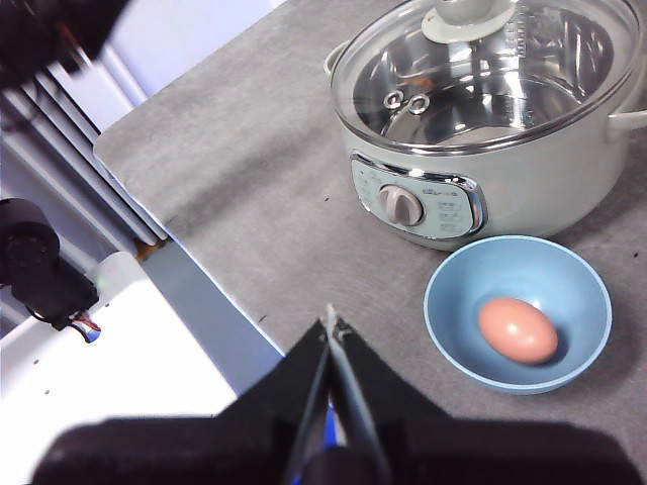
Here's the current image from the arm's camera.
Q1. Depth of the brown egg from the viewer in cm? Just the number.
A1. 32.9

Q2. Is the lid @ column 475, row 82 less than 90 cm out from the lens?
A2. Yes.

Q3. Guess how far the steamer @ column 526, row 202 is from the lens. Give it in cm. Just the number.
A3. 34.0

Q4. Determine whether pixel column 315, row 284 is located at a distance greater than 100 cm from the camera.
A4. No.

